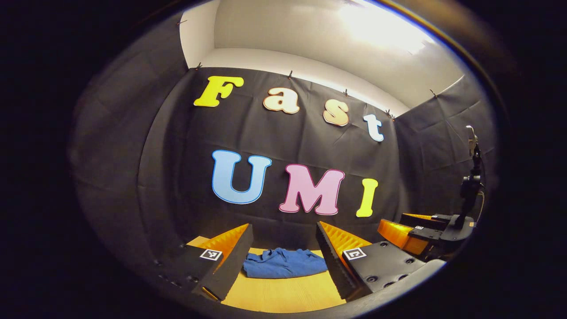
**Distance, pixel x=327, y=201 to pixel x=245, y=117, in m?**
That's roughly 0.600 m.

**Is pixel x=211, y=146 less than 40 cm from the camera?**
No

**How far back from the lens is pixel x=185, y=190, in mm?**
571 mm.

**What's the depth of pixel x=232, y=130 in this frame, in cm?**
61.4 cm.

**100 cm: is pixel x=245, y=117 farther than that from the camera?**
No

